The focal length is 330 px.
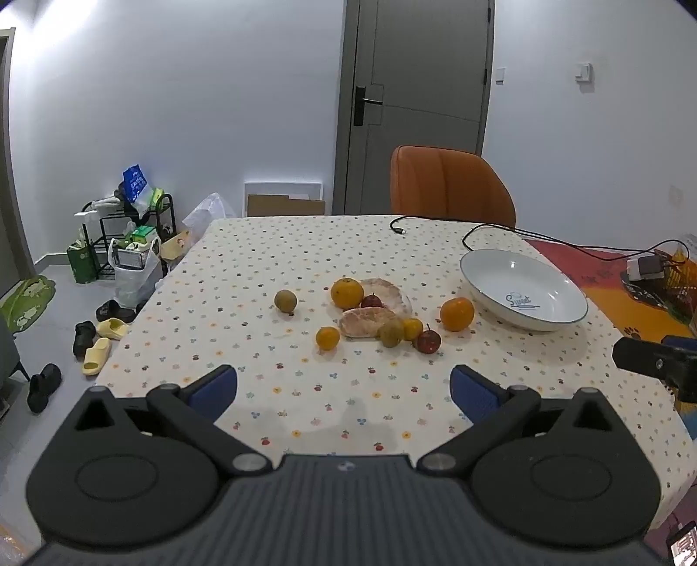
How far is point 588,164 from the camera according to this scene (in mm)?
908

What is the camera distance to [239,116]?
1.55 meters

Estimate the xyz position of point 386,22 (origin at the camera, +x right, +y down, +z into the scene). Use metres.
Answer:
(0.230, -1.486, 1.326)

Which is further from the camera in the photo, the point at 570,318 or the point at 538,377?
the point at 570,318

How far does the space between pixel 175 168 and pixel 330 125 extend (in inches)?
37.59

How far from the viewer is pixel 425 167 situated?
0.81m

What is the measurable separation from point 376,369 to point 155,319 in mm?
265

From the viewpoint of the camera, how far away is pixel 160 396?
3.19 inches

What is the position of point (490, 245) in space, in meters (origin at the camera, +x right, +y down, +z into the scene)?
(0.299, -0.093, 0.614)

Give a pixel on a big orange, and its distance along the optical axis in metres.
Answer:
(456, 314), 0.354 metres

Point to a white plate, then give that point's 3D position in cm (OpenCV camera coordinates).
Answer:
(562, 301), at (33.3, 1.6, 41.6)

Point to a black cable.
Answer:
[500,228]

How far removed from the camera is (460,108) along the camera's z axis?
1.61 meters

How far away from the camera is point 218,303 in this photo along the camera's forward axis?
1.260 ft

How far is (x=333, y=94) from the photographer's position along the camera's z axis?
5.073ft

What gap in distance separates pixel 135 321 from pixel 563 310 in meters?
0.58

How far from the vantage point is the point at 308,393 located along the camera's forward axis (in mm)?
278

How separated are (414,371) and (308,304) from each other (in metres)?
0.16

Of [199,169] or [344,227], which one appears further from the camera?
[199,169]

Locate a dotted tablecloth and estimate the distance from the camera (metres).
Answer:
[270,260], 0.496 metres

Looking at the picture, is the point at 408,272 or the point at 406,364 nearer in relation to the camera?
the point at 406,364

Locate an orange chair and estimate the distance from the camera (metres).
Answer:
[448,186], 0.881 metres
